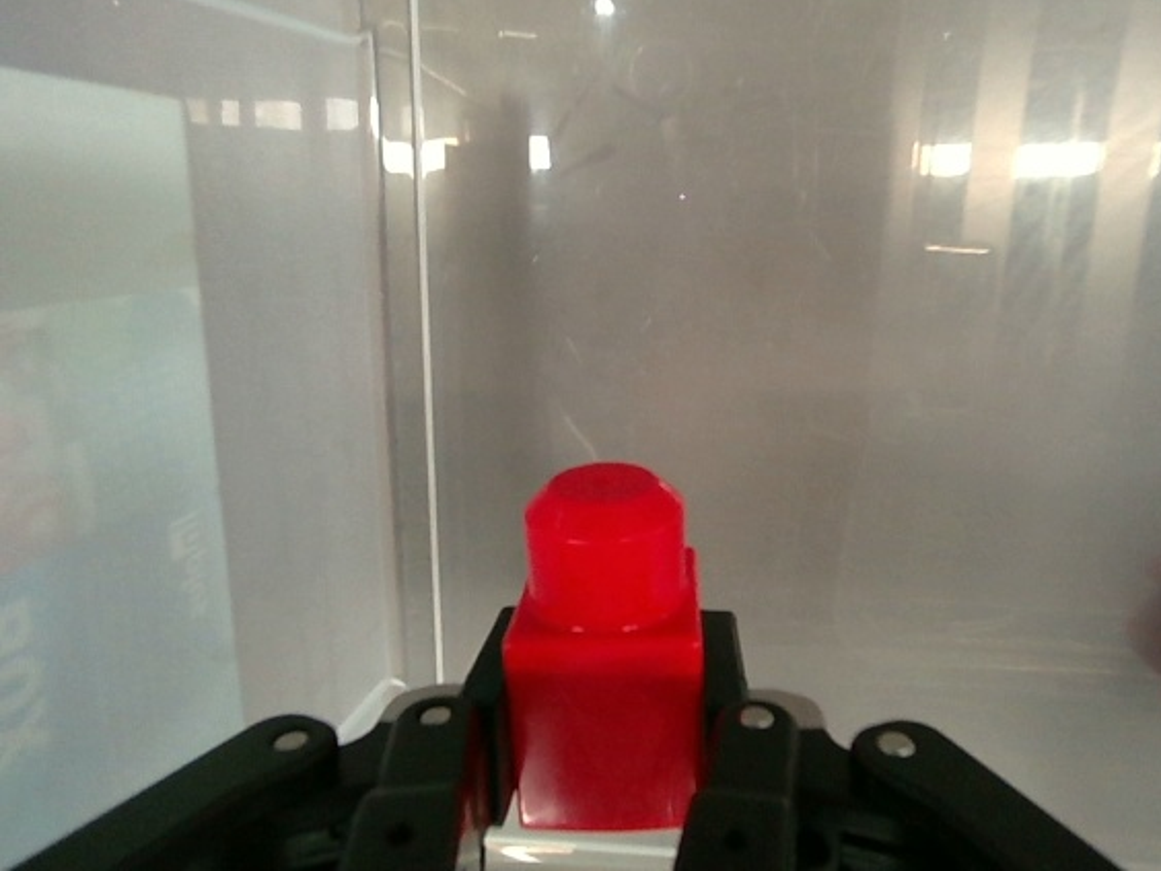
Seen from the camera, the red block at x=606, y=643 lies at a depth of 0.123 metres.
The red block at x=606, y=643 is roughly 0.030 metres across.
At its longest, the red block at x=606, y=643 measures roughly 0.059 metres.
